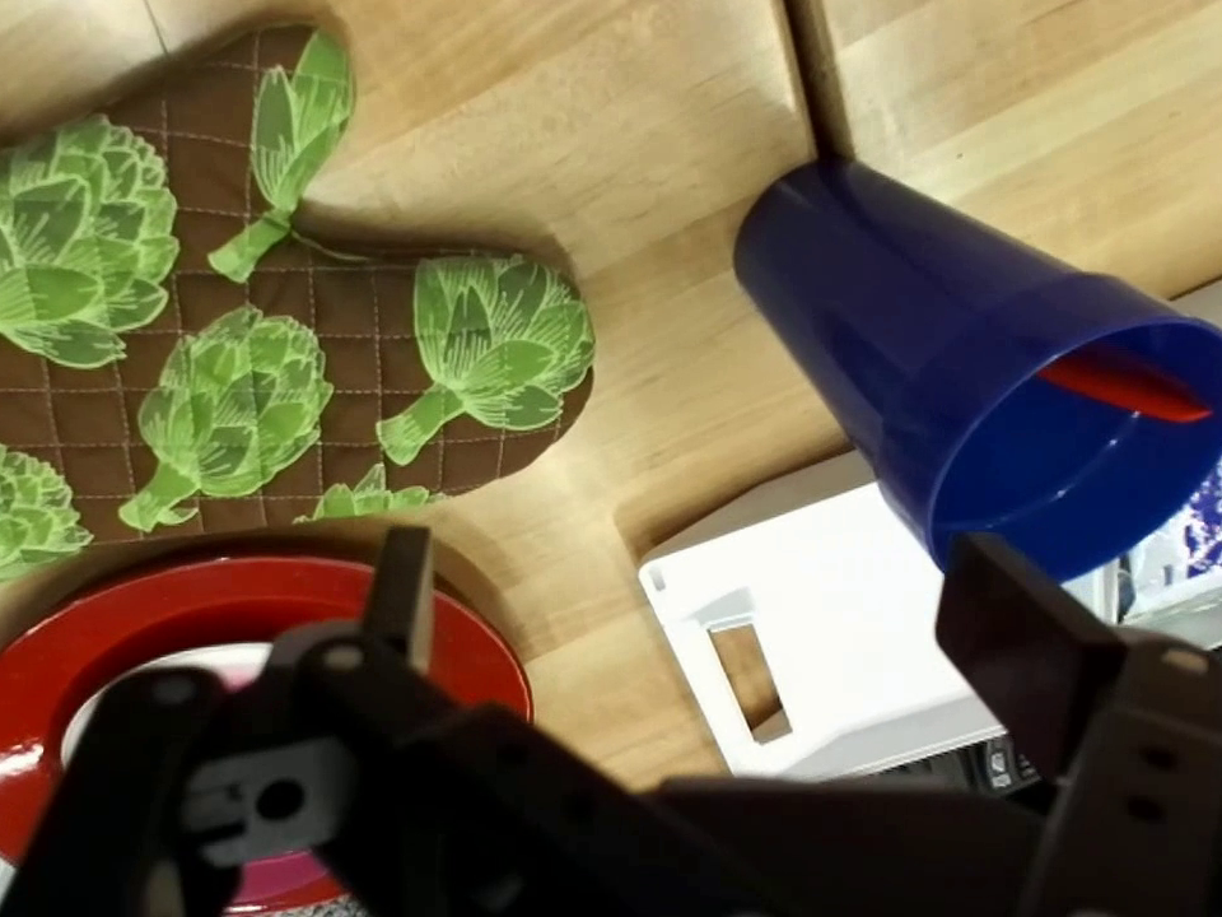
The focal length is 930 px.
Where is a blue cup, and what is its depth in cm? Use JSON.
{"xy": [957, 344], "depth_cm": 24.0}
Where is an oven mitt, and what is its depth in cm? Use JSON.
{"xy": [211, 331], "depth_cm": 29.7}
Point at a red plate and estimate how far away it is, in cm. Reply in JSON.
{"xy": [14, 713], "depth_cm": 38.7}
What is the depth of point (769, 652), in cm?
46.9
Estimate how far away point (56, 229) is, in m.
0.27
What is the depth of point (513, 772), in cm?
8.6
